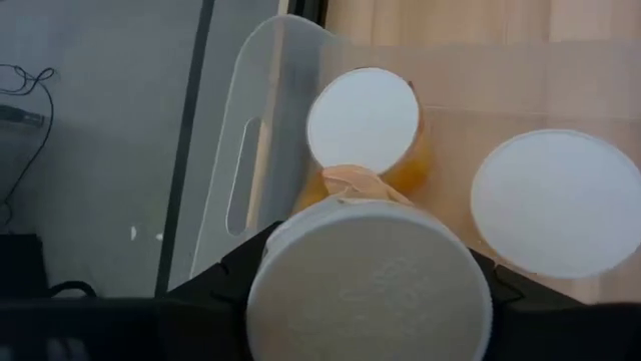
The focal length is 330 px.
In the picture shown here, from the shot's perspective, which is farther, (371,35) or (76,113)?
(76,113)

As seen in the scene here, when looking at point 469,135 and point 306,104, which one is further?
point 306,104

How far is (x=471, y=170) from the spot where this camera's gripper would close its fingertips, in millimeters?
98

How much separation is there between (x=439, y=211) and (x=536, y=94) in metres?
0.08

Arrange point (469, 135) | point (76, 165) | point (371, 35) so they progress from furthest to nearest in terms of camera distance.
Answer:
point (76, 165) > point (371, 35) > point (469, 135)

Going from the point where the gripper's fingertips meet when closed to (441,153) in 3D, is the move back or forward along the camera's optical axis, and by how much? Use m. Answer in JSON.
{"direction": "forward", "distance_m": 0.071}

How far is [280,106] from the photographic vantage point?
0.21 meters

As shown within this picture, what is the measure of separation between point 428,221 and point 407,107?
69mm

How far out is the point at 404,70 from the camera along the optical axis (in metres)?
0.20

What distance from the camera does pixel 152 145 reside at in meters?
1.52

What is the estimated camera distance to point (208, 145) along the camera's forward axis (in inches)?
54.27

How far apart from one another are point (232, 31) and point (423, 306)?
5.168 feet

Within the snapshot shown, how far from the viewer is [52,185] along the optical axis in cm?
180.2

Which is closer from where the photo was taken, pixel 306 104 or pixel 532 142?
pixel 532 142

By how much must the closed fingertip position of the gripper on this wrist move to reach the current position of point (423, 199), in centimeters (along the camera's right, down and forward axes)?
(4.6, -1.1, 7.1)

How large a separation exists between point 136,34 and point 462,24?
197.7 centimetres

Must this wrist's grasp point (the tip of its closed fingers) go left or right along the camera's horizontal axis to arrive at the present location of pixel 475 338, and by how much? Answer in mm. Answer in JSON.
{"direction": "right", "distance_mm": 20}

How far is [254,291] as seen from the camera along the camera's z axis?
0.06 metres

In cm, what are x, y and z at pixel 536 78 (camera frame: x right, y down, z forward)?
(11.1, -5.4, 16.6)

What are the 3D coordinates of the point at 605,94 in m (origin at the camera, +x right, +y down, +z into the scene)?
(0.136, -0.043, 0.154)

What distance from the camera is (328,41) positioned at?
21.7cm

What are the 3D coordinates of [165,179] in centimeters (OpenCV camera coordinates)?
(-70.6, -1.7, 145.3)

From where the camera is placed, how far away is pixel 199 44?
1.48 meters

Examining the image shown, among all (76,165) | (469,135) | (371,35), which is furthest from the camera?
(76,165)

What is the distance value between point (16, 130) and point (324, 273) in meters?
2.80

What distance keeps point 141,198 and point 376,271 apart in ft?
5.47

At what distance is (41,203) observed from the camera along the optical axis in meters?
1.82
